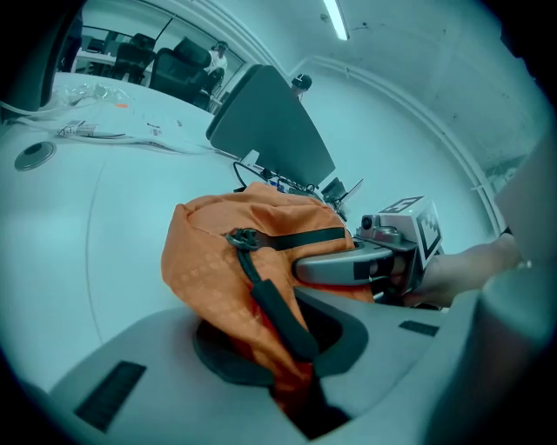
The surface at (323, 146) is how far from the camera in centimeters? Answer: Approximately 53.6 centimeters.
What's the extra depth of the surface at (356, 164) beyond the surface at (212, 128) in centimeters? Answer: About 162.7 centimeters further away.
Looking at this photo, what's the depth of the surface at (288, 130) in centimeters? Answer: Roughly 37.4 centimeters from the viewpoint.
